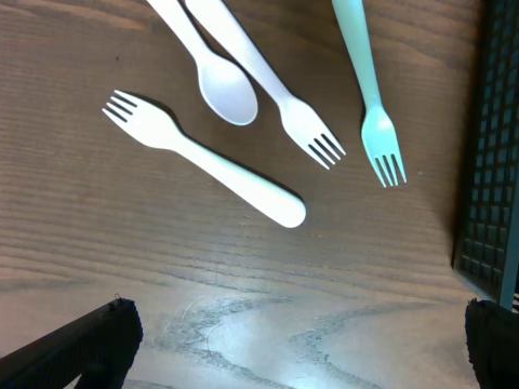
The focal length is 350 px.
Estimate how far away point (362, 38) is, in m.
0.253
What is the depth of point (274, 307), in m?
0.256
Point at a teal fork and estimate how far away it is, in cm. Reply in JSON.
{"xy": [378, 136], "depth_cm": 25.7}
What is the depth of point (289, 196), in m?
0.254
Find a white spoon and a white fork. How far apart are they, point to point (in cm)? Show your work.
White spoon: pixel (227, 91), depth ≈ 24.8 cm
White fork: pixel (141, 119), depth ≈ 24.4 cm
Offset across the image ≈ 6.3 cm
Depth offset = 24.8 − 24.4 = 0.4 cm
Distance = √(offset across the image² + depth offset²) = √(6.3² + 0.4²) = 6.3 cm
